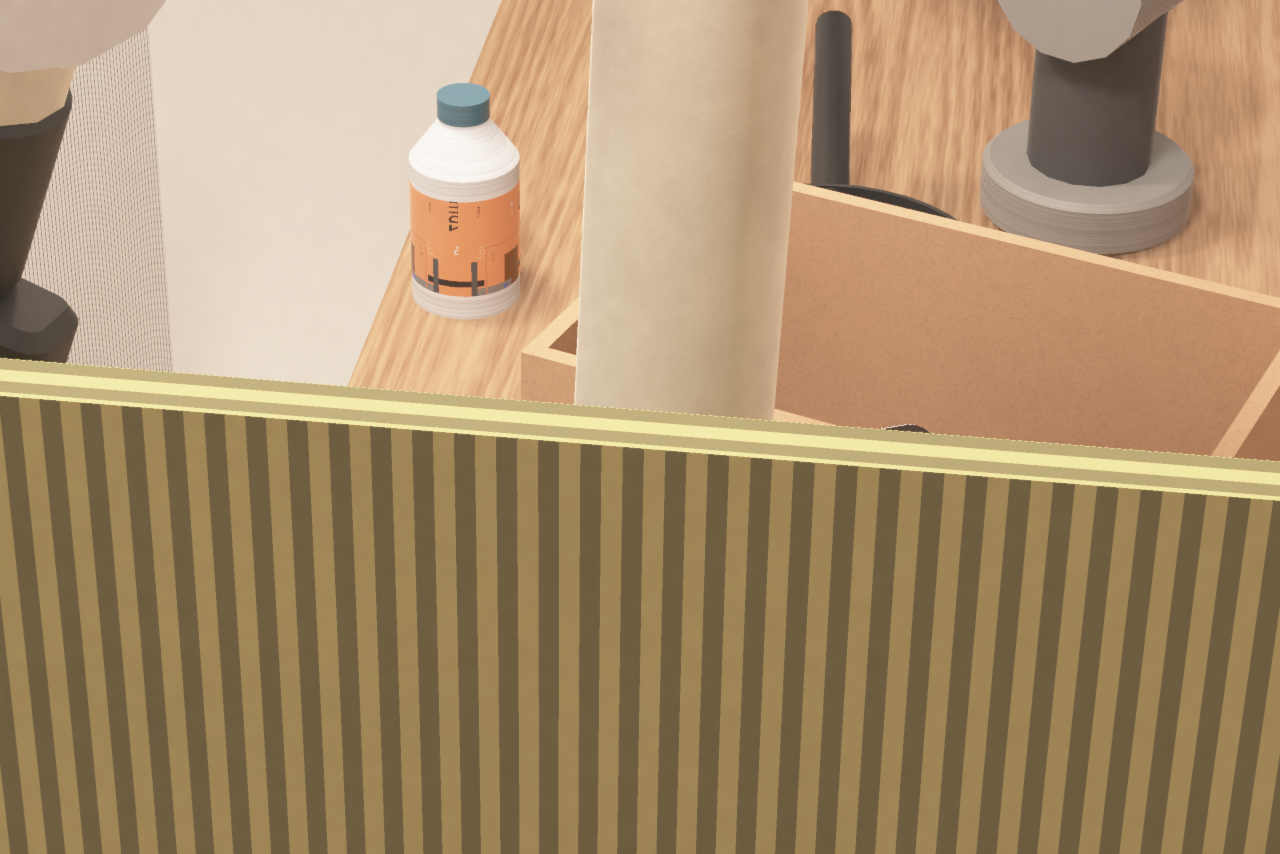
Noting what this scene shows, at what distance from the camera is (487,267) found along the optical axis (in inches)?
72.50

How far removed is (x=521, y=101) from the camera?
209.5 centimetres

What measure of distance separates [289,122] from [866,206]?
91.65 inches

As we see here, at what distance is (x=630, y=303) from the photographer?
42.45 inches

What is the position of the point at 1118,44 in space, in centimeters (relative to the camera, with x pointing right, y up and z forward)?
(27.4, 21.9, 185.1)

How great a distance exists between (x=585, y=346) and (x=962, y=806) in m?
0.241

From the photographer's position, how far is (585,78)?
6.974 ft

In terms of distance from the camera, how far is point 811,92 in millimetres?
2113

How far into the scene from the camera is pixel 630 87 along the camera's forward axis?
40.95 inches

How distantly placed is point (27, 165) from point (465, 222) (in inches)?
34.19

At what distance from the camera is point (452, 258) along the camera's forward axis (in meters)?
1.836

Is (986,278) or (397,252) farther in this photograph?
(397,252)

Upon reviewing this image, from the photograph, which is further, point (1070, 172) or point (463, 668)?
point (1070, 172)

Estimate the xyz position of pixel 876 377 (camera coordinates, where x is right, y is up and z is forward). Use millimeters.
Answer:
(114, 24, 1556)

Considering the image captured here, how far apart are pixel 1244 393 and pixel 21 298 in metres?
0.662

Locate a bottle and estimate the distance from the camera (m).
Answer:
[464, 210], 1.819 m

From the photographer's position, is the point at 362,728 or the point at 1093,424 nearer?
the point at 362,728

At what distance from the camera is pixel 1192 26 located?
7.243 ft
